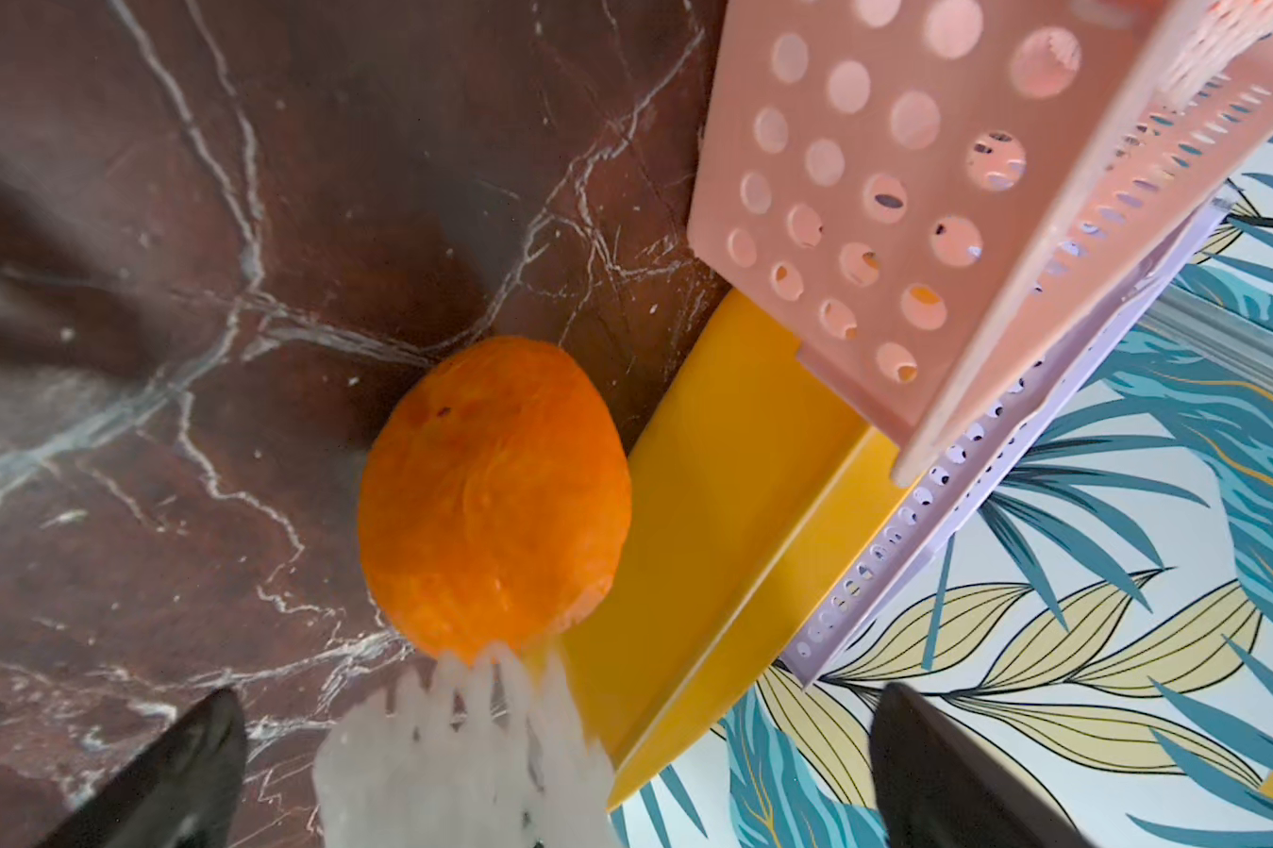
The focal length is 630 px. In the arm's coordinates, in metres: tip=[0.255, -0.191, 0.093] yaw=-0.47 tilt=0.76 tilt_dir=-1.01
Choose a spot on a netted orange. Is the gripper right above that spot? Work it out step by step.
Netted orange: at (498, 493)
Spot straight below the gripper: (420, 517)
Error right in the picture ≈ 0.013 m
Error up in the picture ≈ 0.003 m
Picture right, in the arm's axes = (cos(yaw), sin(yaw)) = (cos(-0.47), sin(-0.47)) = (0.892, -0.453)
Picture up, in the arm's axes = (-sin(yaw), cos(yaw)) = (0.453, 0.892)
Move = error right · picture right + error up · picture up = 0.013 · (0.892, -0.453) + 0.003 · (0.453, 0.892) = (0.013, -0.003) m
Goal = tip + move = (0.255, -0.191) + (0.013, -0.003) = (0.268, -0.194) m
Length of the move = √(0.013² + (-0.003)²) = 0.013 m
Lined up (within 0.02 m)? 0.013 < 0.02, so yes
